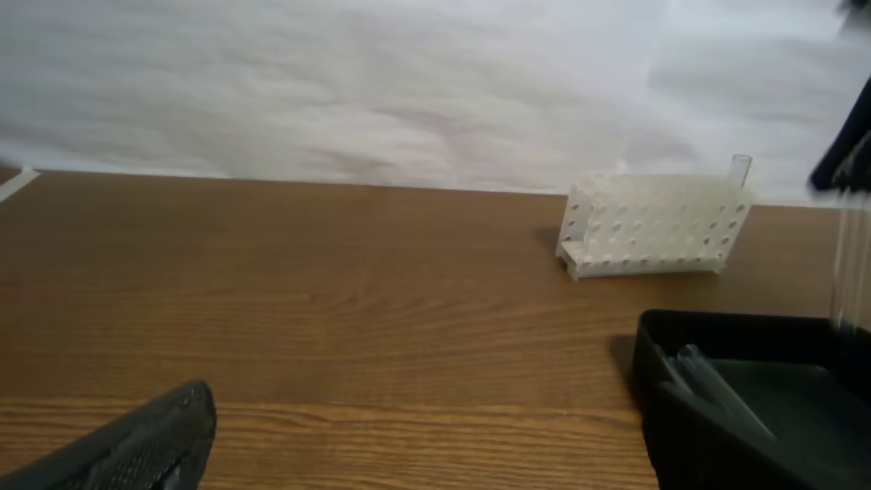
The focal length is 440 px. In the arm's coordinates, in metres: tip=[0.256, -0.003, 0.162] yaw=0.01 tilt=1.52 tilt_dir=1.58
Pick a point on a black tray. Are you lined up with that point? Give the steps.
Black tray: at (794, 365)
Going straight down, the gripper lands: below the image
Offset right in the image: about 0.304 m
Offset up in the image: about 0.207 m
Image right, in the arm's axes = (cos(yaw), sin(yaw)) = (cos(0.01), sin(0.01)) = (1.000, 0.010)
Image up, in the arm's axes = (-sin(yaw), cos(yaw)) = (-0.010, 1.000)
Move = offset right * image right + offset up * image up = 0.304 * (1.000, 0.010) + 0.207 * (-0.010, 1.000) = (0.302, 0.210) m
Goal = tip + move = (0.256, -0.003) + (0.302, 0.210) = (0.558, 0.207) m
Length of the move = sqrt(0.302^2 + 0.210^2) = 0.368 m
Lined up (within 0.02 m)? 0.368 >= 0.02, so no
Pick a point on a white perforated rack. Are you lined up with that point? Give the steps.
White perforated rack: at (648, 223)
Going straight down, the gripper lands: below the image
Offset right in the image: about 0.217 m
Offset up in the image: about 0.335 m
Image right, in the arm's axes = (cos(yaw), sin(yaw)) = (cos(0.01), sin(0.01)) = (1.000, 0.010)
Image up, in the arm's axes = (-sin(yaw), cos(yaw)) = (-0.010, 1.000)
Move = offset right * image right + offset up * image up = 0.217 * (1.000, 0.010) + 0.335 * (-0.010, 1.000) = (0.214, 0.337) m
Goal = tip + move = (0.256, -0.003) + (0.214, 0.337) = (0.470, 0.334) m
Length of the move = sqrt(0.214^2 + 0.337^2) = 0.399 m
Lined up (within 0.02 m)? 0.399 >= 0.02, so no
